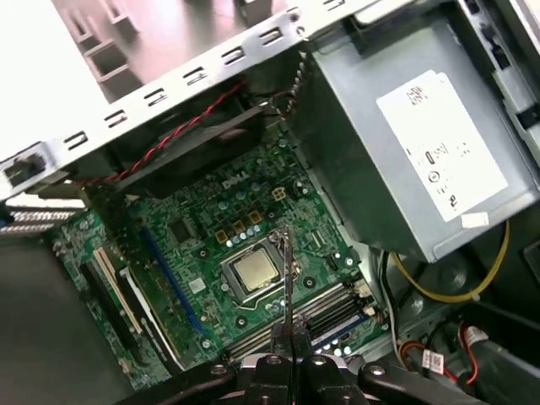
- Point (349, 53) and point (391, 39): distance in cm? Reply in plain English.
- ~2.5 centimetres
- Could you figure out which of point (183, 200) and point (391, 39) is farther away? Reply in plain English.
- The more distant is point (183, 200).
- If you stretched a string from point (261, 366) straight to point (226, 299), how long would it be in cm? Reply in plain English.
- It comes to 22.3 centimetres.
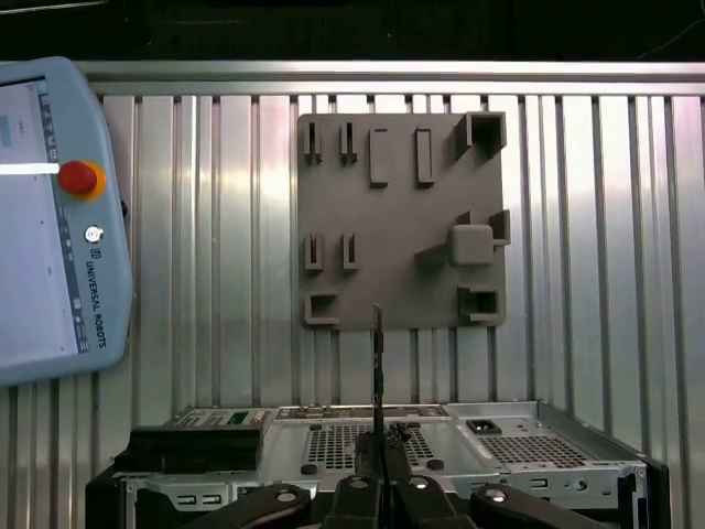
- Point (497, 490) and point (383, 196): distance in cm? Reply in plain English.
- ~35.4 centimetres
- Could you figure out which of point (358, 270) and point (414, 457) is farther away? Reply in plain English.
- The more distant is point (358, 270).
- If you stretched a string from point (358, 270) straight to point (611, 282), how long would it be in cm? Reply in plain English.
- It comes to 26.3 centimetres.
